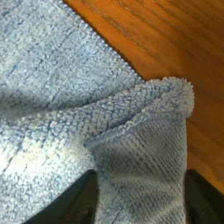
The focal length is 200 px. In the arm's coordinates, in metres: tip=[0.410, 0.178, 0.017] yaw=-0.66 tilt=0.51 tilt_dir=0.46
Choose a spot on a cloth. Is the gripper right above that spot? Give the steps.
Cloth: at (146, 112)
Spot straight below the gripper: (133, 179)
Gap right in the picture: about 0.005 m
Gap up in the picture: about 0.034 m
Picture right, in the arm's axes = (cos(yaw), sin(yaw)) = (cos(-0.66), sin(-0.66)) = (0.790, -0.613)
Picture up, in the arm's axes = (-sin(yaw), cos(yaw)) = (0.613, 0.790)
Move = gap right * picture right + gap up * picture up = 0.005 * (0.790, -0.613) + 0.034 * (0.613, 0.790) = (0.025, 0.024) m
New position = tip + move = (0.410, 0.178) + (0.025, 0.024) = (0.435, 0.202) m
Length of the move = sqrt(0.025^2 + 0.024^2) = 0.035 m
Lined up (within 0.02 m)? 0.035 >= 0.02, so no
